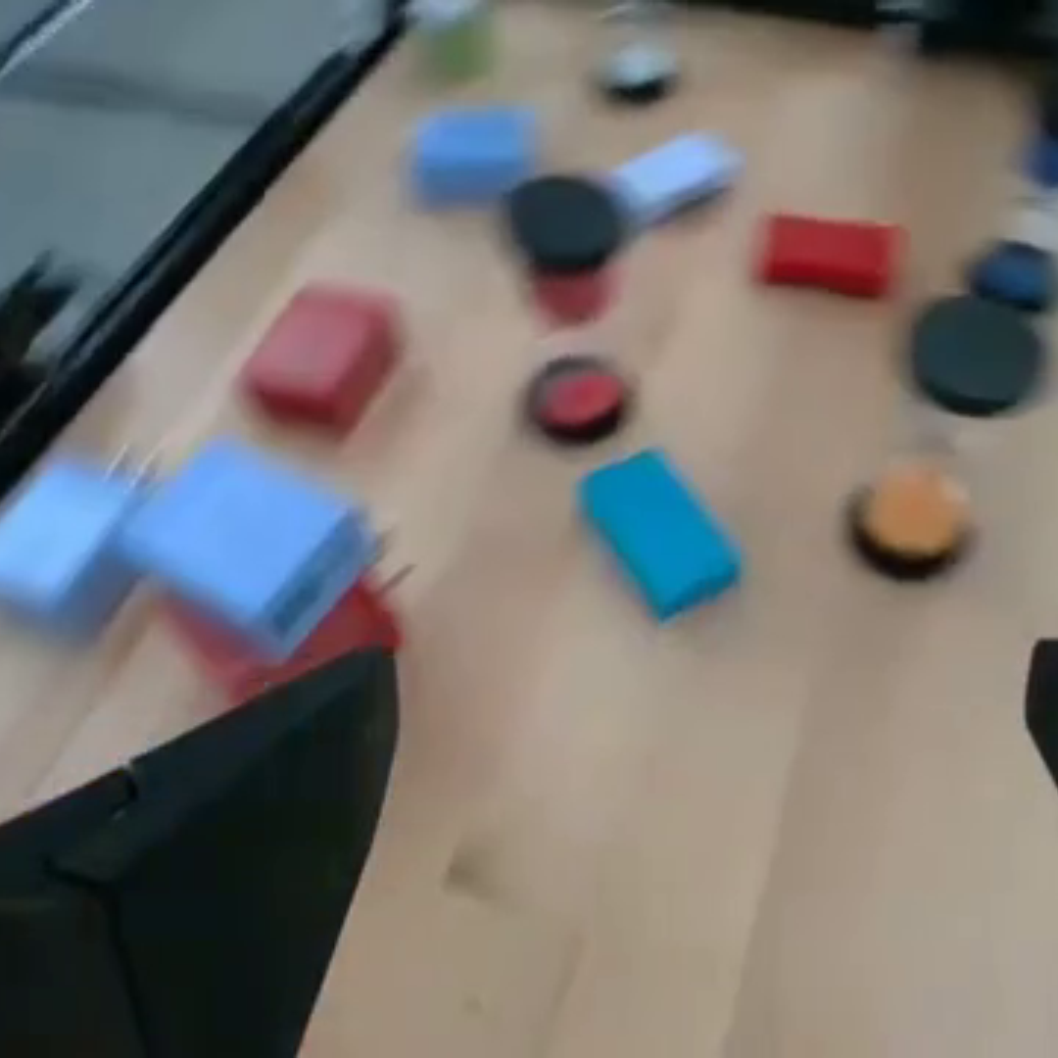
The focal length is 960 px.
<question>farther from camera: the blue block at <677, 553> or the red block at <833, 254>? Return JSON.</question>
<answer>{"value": "red block"}</answer>
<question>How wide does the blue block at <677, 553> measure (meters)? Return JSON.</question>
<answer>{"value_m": 0.037}</answer>
